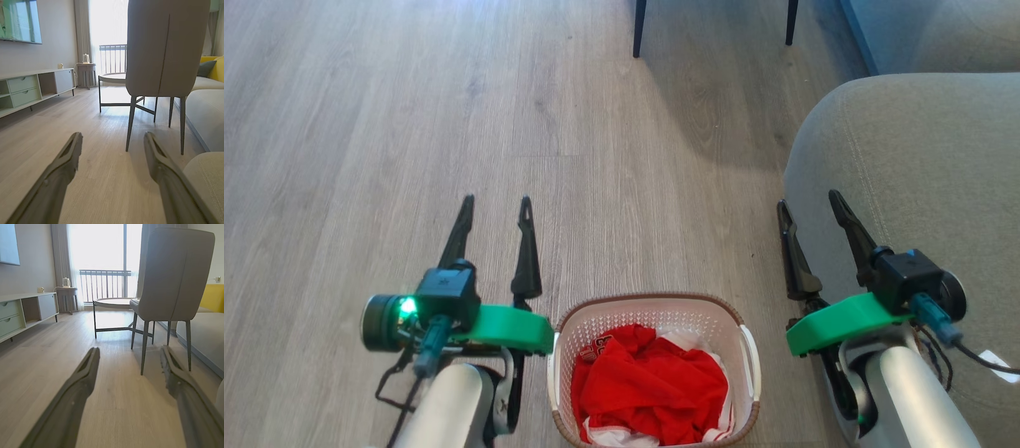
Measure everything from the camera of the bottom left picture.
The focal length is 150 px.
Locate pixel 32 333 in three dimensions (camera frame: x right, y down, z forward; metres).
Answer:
(-1.091, -0.032, 2.261)

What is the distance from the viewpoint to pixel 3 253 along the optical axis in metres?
2.035

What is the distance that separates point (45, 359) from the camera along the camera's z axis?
4.900 feet

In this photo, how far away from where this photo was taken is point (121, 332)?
2.156 m

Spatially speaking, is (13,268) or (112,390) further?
(13,268)

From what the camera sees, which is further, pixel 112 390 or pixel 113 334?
pixel 113 334

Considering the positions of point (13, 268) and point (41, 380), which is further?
point (13, 268)

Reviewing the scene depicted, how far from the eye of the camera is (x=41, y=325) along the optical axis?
2.689m

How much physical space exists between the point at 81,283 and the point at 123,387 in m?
3.511

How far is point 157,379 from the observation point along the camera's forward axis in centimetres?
107.3

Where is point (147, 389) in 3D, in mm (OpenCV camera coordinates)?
(234, 347, 983)

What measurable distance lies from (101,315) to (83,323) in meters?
0.591

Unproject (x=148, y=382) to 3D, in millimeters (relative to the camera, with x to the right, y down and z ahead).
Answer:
(256, 324, 1046)

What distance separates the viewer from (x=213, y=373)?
3.552 ft

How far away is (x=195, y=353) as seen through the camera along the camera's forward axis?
4.368 ft

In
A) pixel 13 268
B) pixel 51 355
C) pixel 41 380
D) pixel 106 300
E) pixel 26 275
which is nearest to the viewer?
pixel 41 380

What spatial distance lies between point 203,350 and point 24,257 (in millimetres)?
2927

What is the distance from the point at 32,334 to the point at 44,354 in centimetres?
79.7

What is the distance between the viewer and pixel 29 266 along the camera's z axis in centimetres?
274.0

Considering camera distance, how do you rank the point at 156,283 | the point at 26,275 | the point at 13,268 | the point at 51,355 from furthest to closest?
1. the point at 26,275
2. the point at 13,268
3. the point at 51,355
4. the point at 156,283

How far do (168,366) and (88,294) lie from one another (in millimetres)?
4212

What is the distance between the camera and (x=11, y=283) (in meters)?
2.281

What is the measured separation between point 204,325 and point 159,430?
926mm
